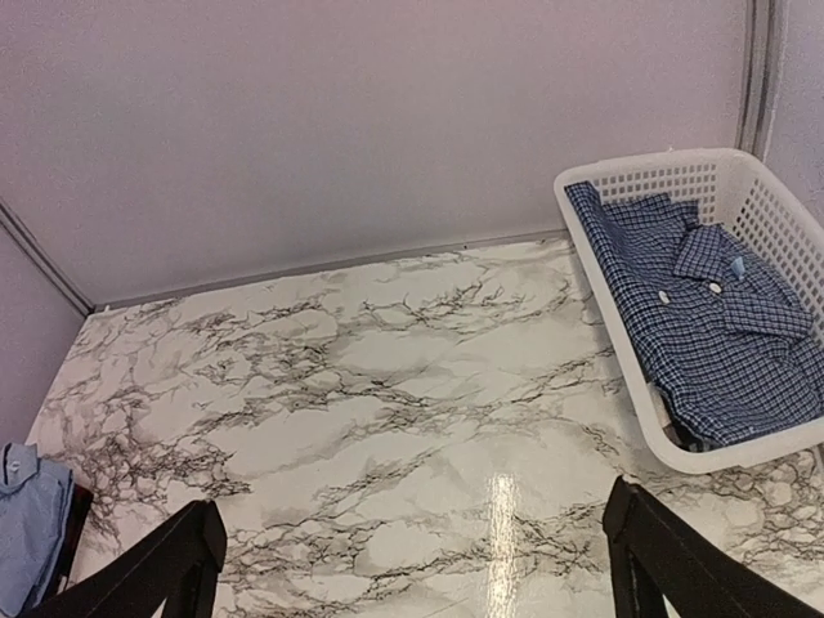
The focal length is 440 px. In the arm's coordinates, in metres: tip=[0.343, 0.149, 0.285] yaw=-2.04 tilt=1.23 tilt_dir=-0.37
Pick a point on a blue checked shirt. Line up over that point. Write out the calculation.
Blue checked shirt: pixel (702, 322)
Spot straight below the gripper: (498, 607)
Offset right in the picture ≈ 0.212 m
Offset up in the picture ≈ 0.185 m
Picture right, in the arm's axes = (cos(yaw), sin(yaw)) = (cos(-2.04), sin(-2.04)) = (-0.452, -0.892)
Picture up, in the arm's axes = (-sin(yaw), cos(yaw)) = (0.892, -0.452)
Move = offset right * picture right + offset up * picture up = 0.212 * (-0.452, -0.892) + 0.185 * (0.892, -0.452) = (0.069, -0.273) m
Target = tip + move = (0.343, 0.149) + (0.069, -0.273) = (0.412, -0.124) m
Length of the move = sqrt(0.069^2 + (-0.273)^2) = 0.282 m
Lined up before moving (within 0.02 m)? 0.282 >= 0.02, so no
